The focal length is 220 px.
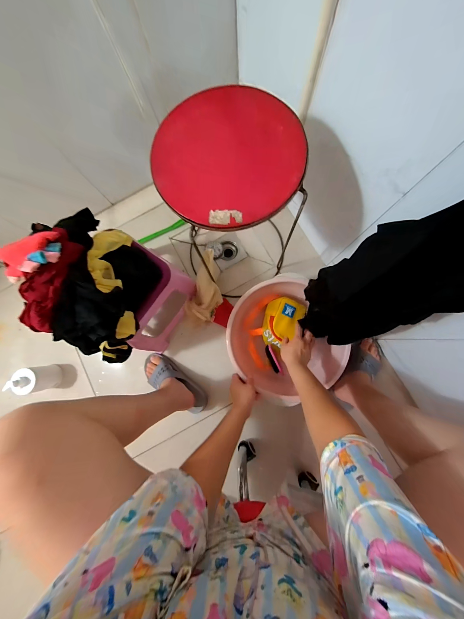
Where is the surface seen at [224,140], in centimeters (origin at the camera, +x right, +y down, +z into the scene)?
(-1.4, -31.2, 40.1)

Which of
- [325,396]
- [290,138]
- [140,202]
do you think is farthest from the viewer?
[140,202]

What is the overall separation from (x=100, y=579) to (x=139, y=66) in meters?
0.953

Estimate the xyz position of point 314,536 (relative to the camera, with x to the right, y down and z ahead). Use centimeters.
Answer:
(13.9, 38.3, 36.5)

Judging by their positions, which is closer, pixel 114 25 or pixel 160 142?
pixel 160 142

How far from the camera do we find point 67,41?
0.474 m

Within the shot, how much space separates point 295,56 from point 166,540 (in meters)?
1.180

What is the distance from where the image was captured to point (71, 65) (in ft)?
1.658

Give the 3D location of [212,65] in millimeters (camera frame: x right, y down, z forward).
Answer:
(-59, -736, 654)

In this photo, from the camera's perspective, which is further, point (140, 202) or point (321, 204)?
point (140, 202)

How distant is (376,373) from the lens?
737 mm

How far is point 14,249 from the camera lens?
1.241 feet

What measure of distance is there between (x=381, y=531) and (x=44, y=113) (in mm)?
1040

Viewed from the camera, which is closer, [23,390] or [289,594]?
[289,594]

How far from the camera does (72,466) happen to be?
0.318 metres

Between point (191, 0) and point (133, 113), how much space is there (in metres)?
0.291

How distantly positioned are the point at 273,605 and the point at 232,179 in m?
0.561

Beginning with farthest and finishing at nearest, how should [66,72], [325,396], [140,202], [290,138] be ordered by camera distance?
[140,202], [66,72], [325,396], [290,138]

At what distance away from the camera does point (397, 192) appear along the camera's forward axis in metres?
0.413

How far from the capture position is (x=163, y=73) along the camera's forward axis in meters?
0.605

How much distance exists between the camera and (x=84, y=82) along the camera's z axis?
1.770 ft

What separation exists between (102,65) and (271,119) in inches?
18.80

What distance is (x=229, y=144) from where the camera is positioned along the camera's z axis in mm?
400
